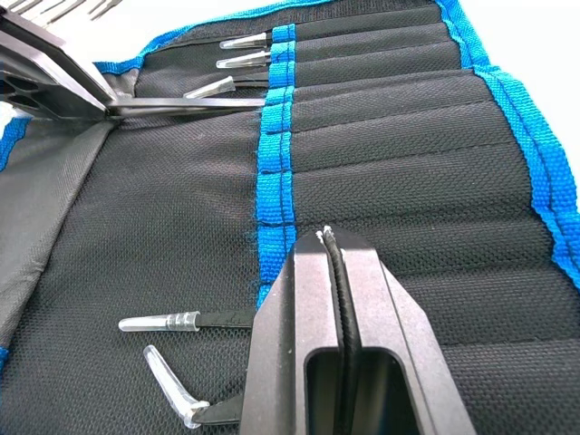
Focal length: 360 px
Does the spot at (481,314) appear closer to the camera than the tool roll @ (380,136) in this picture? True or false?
True.
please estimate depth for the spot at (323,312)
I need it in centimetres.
The spot at (323,312) sits about 6.4 centimetres away.
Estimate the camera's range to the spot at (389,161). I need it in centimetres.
Roughly 11.7 centimetres from the viewpoint.
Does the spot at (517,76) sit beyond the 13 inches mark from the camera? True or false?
False.
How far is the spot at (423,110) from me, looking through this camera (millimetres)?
Looks like 128 millimetres.
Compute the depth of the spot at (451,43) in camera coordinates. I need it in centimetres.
15.0 centimetres from the camera.
